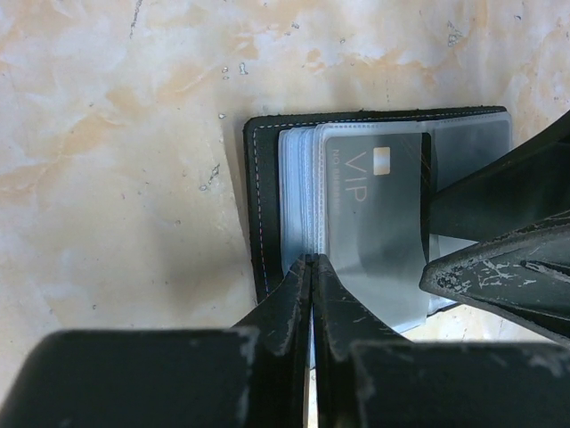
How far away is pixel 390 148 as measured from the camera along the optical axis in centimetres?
15.4

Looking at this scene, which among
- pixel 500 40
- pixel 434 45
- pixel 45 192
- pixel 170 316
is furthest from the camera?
pixel 500 40

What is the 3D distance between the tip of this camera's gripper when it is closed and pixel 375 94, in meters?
0.080

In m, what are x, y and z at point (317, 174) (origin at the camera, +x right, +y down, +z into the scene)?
(0.012, -0.015, 0.141)

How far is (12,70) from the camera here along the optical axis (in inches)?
4.34

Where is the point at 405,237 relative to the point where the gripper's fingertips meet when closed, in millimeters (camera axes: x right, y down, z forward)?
(42, -9, 17)

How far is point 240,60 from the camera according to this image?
0.454 feet

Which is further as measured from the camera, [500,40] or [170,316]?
[500,40]

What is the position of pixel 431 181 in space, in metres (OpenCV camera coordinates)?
(0.066, -0.015, 0.169)

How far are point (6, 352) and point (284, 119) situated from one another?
11.3cm

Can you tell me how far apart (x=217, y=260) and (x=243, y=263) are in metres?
0.010

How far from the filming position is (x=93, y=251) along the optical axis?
0.124m

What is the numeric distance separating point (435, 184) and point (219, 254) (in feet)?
0.327

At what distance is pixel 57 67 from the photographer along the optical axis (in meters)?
0.115

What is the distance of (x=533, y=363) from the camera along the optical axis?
30mm

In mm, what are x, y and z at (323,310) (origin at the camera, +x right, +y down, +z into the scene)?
(9, 23, 90)

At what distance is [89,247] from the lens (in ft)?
0.405

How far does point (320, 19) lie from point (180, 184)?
0.085m

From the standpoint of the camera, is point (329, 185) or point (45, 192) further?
point (329, 185)

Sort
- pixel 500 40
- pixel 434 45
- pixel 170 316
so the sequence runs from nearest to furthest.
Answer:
pixel 170 316
pixel 434 45
pixel 500 40

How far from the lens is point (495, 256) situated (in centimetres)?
12.5

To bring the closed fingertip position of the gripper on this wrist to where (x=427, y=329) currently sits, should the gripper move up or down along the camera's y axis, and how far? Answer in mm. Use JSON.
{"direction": "down", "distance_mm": 42}

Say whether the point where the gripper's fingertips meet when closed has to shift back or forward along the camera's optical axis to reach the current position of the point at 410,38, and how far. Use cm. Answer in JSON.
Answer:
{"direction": "forward", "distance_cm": 2.4}

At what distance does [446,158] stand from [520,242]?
0.208ft

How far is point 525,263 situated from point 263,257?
92 millimetres

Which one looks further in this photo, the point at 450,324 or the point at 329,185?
the point at 450,324

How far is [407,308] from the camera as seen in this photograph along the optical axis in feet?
0.562
